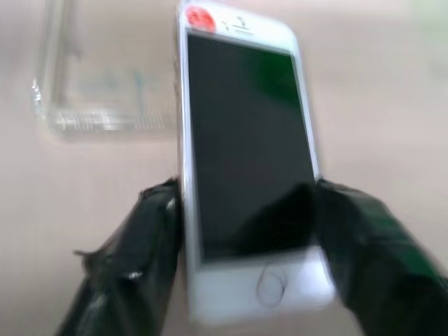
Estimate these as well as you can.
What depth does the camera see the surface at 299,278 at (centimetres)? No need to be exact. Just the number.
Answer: 9
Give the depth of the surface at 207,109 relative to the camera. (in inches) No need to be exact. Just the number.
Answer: 4
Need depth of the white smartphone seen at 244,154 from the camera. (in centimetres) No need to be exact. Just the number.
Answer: 10
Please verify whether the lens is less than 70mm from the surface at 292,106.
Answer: Nope.
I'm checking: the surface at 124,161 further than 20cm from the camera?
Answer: Nope.
